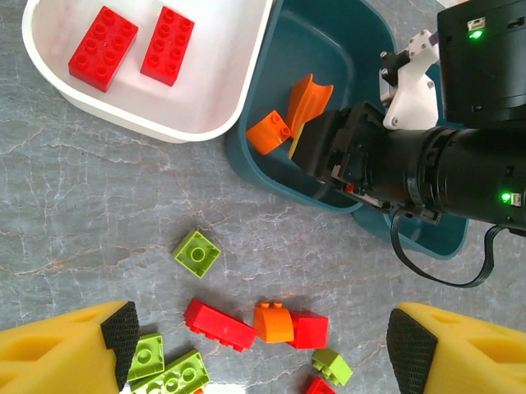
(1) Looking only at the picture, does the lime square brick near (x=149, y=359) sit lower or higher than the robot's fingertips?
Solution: The lime square brick near (x=149, y=359) is lower in the picture.
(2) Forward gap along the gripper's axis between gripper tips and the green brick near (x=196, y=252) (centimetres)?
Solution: 18.0 centimetres ahead.
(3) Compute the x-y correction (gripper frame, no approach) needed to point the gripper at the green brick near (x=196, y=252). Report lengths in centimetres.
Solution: Move 6.3 centimetres left and 10.6 centimetres down.
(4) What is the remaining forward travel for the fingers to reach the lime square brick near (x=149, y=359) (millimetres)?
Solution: 119 millimetres in the pointing direction.
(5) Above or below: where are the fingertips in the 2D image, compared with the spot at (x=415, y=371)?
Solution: The fingertips appear above the spot at (x=415, y=371) in the 2D image.
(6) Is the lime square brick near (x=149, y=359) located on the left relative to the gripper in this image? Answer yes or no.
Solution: yes
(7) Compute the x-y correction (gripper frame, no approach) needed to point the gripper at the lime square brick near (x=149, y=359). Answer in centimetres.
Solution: Move 9.8 centimetres left and 17.5 centimetres down.
